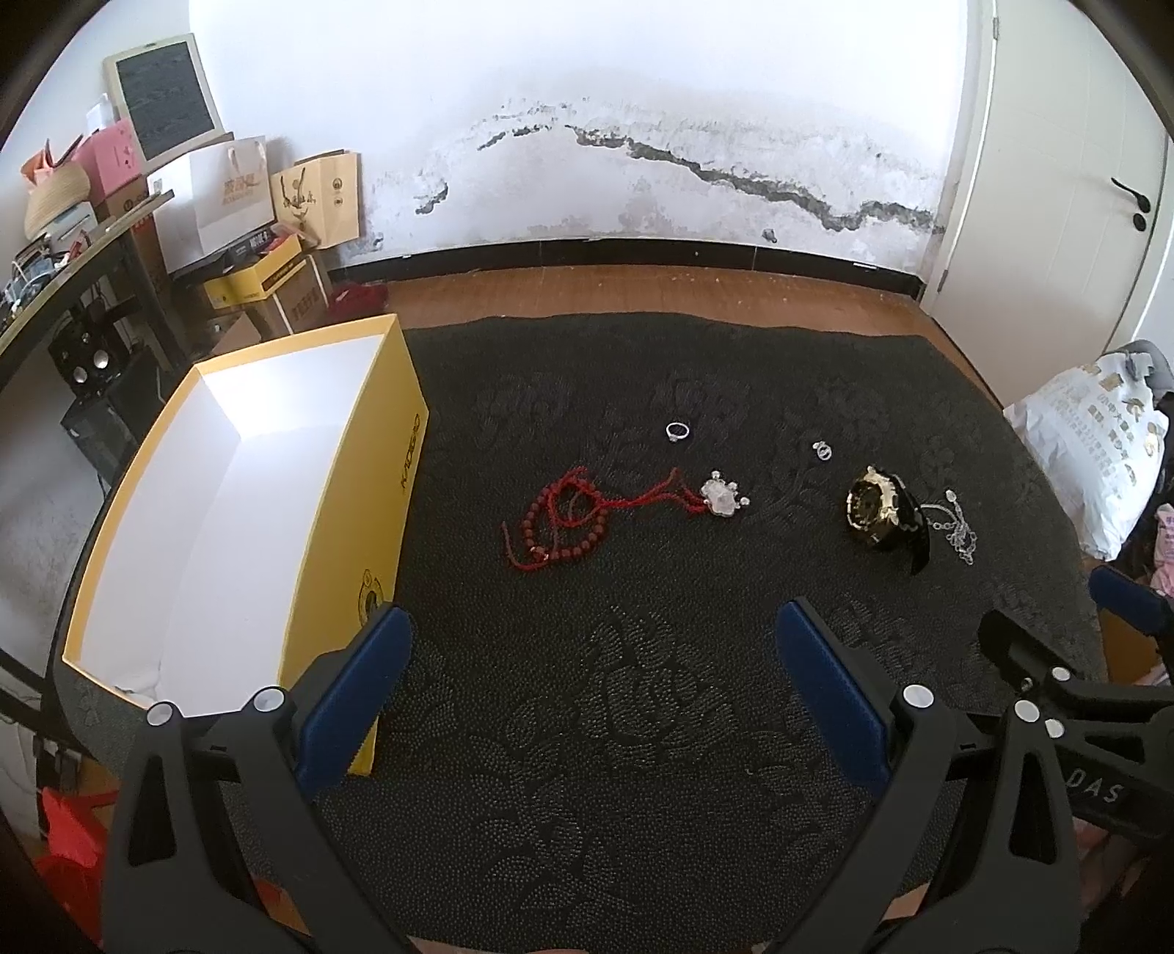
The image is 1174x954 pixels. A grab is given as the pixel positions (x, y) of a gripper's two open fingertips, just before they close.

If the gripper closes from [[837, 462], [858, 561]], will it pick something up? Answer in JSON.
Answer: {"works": false, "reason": "slips"}

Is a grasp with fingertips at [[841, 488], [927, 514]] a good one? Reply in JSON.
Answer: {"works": true}

